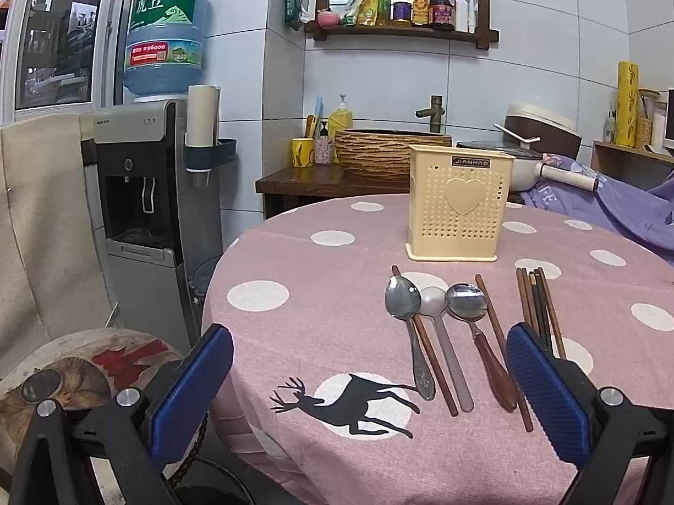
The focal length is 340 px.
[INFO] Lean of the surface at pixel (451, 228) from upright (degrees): 3
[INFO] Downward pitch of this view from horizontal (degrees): 23
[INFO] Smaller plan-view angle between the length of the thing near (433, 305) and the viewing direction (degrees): 7
